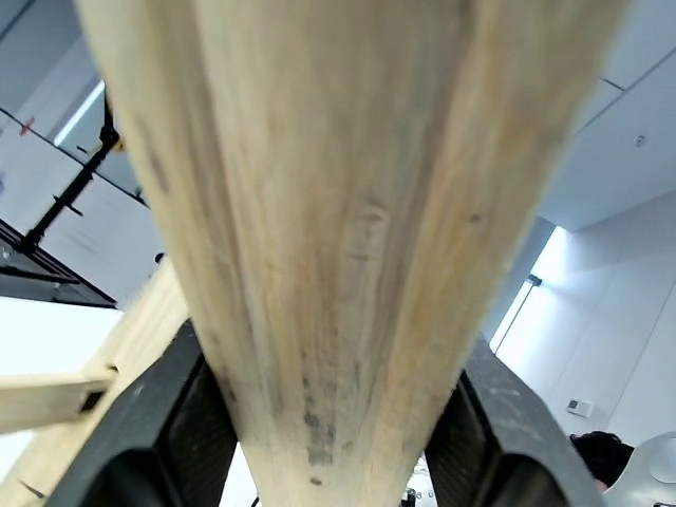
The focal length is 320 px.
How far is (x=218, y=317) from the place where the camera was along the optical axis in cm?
5.2

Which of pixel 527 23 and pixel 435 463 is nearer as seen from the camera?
pixel 527 23

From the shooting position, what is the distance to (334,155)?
1.34 inches

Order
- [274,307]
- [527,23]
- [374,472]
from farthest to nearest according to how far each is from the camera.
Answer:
[374,472] > [274,307] > [527,23]

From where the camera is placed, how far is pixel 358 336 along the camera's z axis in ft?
0.163

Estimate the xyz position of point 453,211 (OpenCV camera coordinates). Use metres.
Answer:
(0.013, -0.007, 0.037)

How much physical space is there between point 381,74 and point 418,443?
6.4 centimetres

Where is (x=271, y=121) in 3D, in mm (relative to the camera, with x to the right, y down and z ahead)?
(-7, -16, 33)

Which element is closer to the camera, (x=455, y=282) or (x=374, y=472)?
(x=455, y=282)

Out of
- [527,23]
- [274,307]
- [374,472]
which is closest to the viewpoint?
[527,23]

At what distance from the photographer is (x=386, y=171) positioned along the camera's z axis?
35 millimetres

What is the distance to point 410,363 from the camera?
52 mm

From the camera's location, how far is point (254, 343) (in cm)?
5.3

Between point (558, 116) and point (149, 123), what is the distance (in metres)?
0.042

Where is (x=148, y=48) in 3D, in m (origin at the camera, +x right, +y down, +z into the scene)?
(-0.019, -0.022, 0.031)

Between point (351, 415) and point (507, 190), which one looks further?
point (351, 415)

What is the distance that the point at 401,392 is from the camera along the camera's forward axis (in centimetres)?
5.5

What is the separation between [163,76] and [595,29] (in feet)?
0.134

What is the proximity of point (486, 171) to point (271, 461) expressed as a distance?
72mm

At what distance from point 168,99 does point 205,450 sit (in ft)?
0.193

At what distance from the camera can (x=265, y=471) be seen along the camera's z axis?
7.6 centimetres

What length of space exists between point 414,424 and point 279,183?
0.164ft

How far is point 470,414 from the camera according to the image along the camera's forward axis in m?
0.055
